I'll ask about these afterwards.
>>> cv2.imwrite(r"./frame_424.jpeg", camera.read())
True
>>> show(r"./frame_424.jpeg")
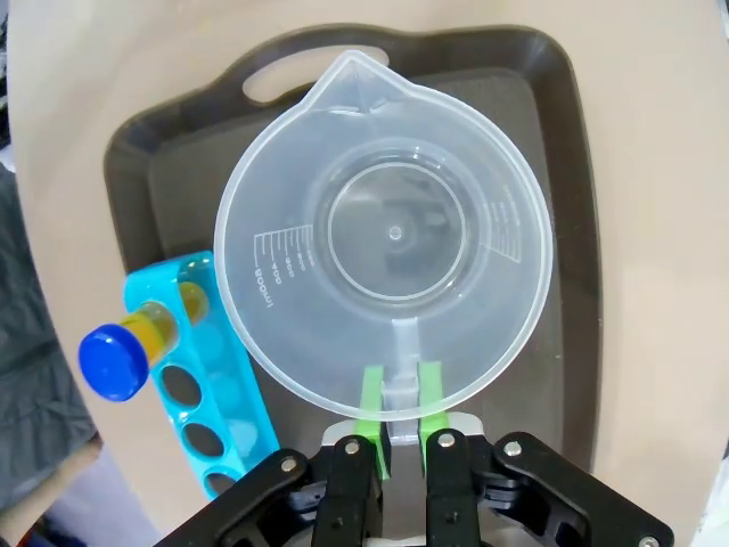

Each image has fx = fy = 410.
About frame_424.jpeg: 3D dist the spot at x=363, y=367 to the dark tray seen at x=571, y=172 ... 167 millimeters
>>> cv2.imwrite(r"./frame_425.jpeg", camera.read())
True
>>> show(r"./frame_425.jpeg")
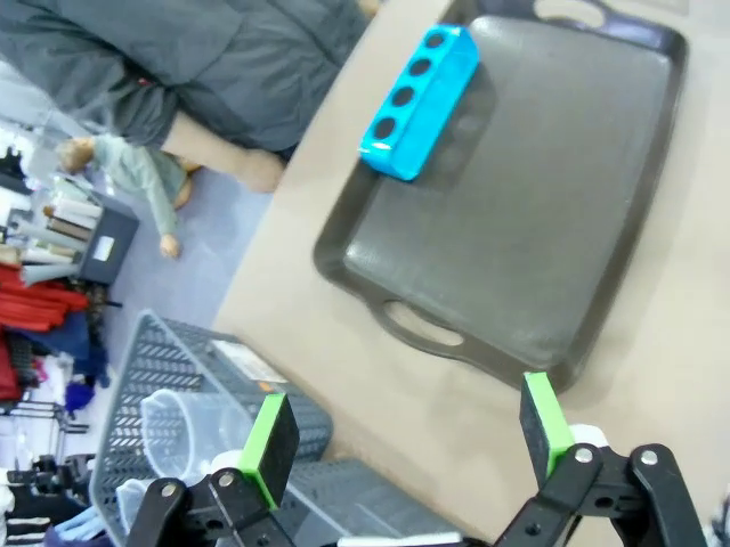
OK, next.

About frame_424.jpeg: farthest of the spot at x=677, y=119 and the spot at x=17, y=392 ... The spot at x=17, y=392
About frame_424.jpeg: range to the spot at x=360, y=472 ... 96 millimeters
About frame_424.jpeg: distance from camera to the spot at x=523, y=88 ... 219 millimeters
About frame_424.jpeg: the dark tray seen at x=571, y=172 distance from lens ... 214 millimeters
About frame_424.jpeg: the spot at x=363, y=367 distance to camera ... 141 millimeters
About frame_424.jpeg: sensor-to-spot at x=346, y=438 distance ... 109 millimeters
